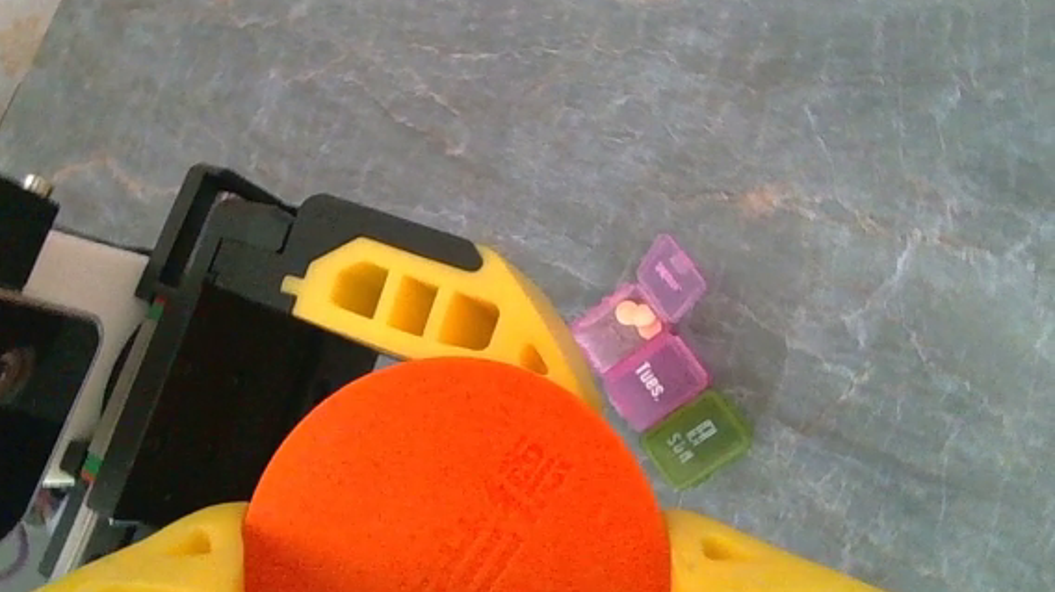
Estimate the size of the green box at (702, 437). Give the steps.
Physical span ~ 4.0 cm
Endpoints: (659, 467), (739, 412)
Span in pixels = sqrt((739 - 659)**2 + (467 - 412)**2) = 97 px
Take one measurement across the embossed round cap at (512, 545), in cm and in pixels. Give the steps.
Physical span ~ 4.6 cm
Endpoints: (244, 545), (667, 545)
Span in pixels = 667 - 244 = 423 px
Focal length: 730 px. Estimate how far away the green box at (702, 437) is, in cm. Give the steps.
Distance from the camera = focal length * physical span / span in pixels = 730 * 4.0 / 97 = 30.1 cm
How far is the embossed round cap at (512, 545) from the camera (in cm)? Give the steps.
Distance from the camera = focal length * physical span / span in pixels = 730 * 4.6 / 423 = 7.9 cm
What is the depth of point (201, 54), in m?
0.501
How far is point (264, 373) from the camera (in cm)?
17.0
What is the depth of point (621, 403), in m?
0.319
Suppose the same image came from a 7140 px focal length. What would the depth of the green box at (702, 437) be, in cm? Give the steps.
Distance from the camera = focal length * physical span / span in pixels = 7140 * 4.0 / 97 = 294.4 cm
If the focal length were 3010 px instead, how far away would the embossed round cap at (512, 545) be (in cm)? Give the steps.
Distance from the camera = focal length * physical span / span in pixels = 3010 * 4.6 / 423 = 32.7 cm
